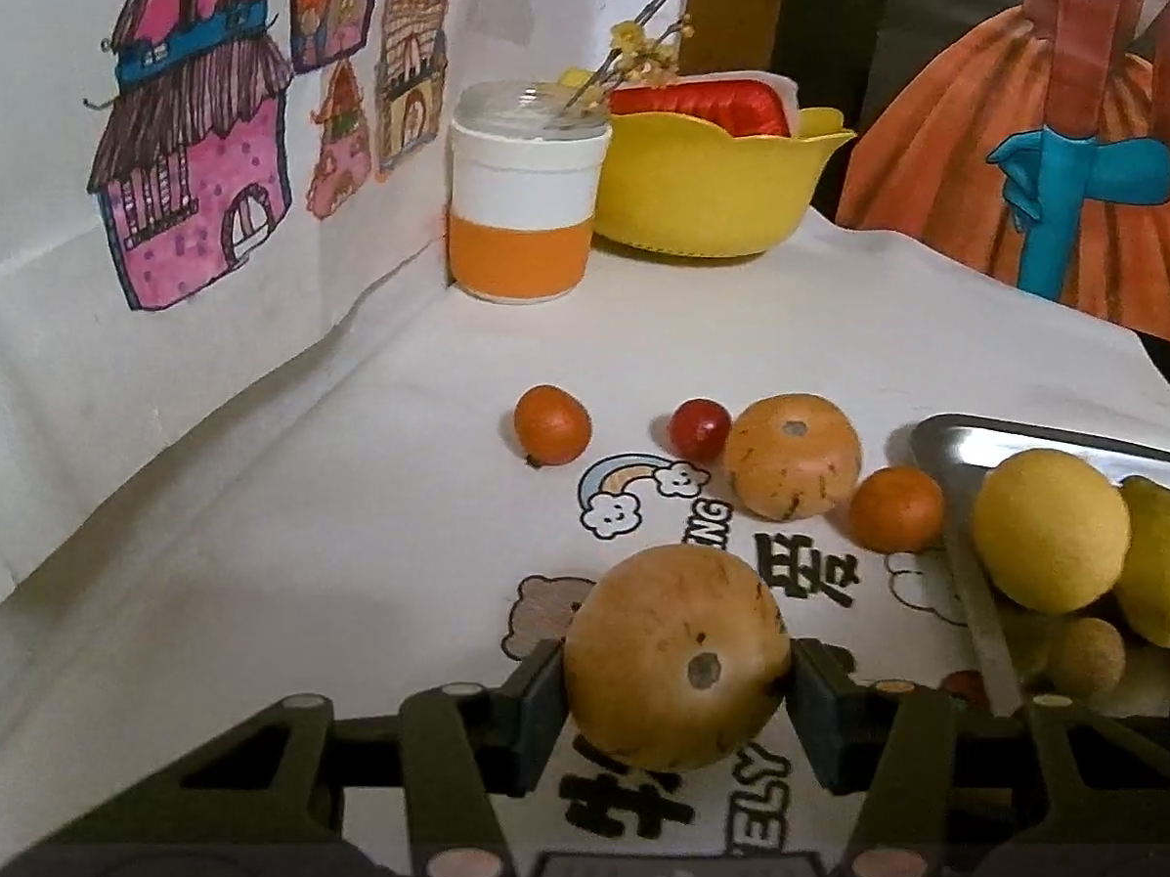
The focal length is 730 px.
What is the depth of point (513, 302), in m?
0.363
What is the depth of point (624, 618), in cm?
13.9
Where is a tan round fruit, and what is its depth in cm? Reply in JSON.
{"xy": [677, 657], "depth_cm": 13.5}
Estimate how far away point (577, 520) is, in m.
0.242
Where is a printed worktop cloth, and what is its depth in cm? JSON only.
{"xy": [329, 507], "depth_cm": 22.3}
